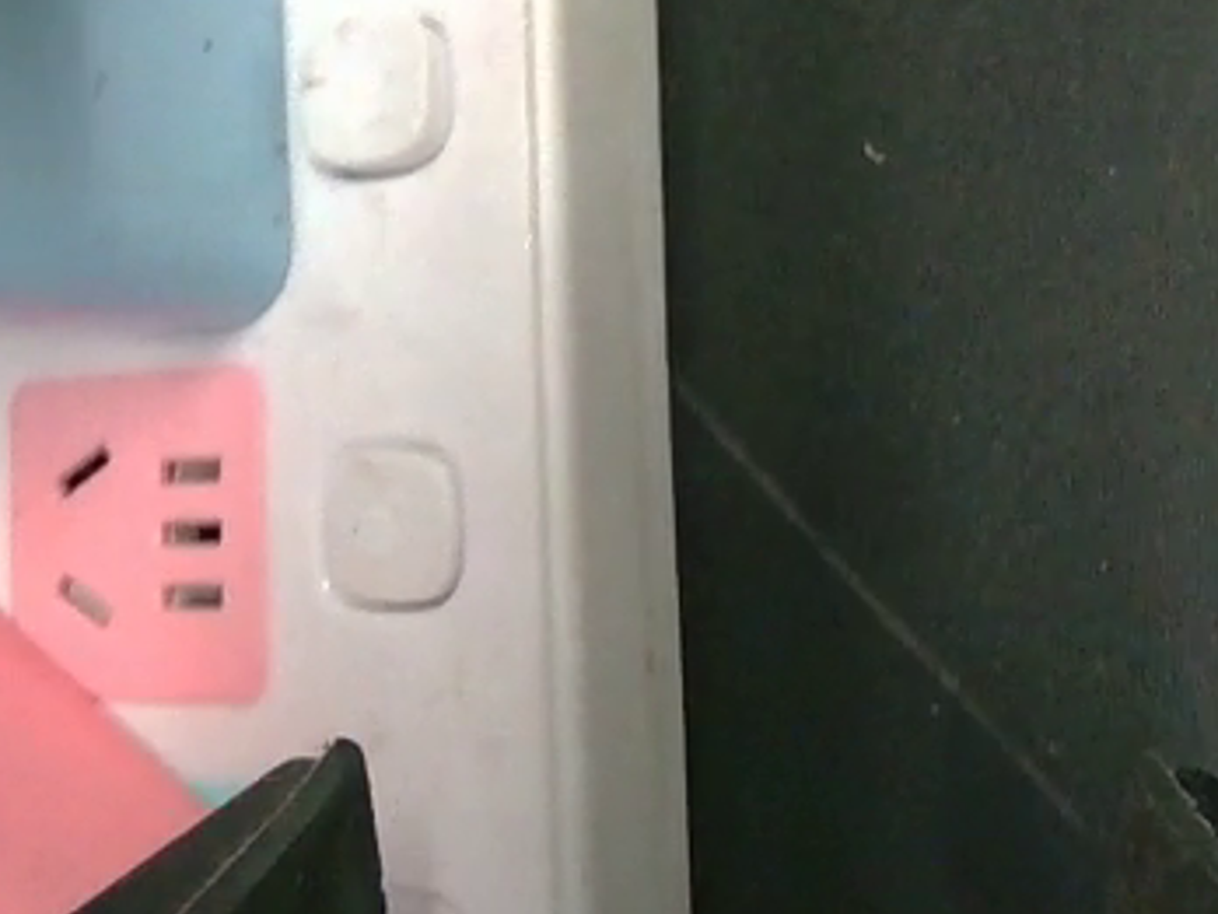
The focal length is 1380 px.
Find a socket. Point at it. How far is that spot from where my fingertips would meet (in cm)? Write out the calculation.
Where the fingertips would meet: pixel (746, 845), depth ≈ 9.6 cm
Socket: pixel (141, 485), depth ≈ 14.1 cm
Ahead = object depth - fingertip depth = 14.1 - 9.6 = 4.5 cm
Right of the fingertips ≈ -6.2 cm
Down from the fingertips ≈ -2.1 cm
Total distance = sqrt(ahead^2 + right^2 + down^2) = sqrt(4.5^2 + (-6.2)^2 + (-2.1)^2) = 7.9 cm
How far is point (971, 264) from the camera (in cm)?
14.4
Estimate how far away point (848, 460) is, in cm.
14.7
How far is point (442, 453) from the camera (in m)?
0.13
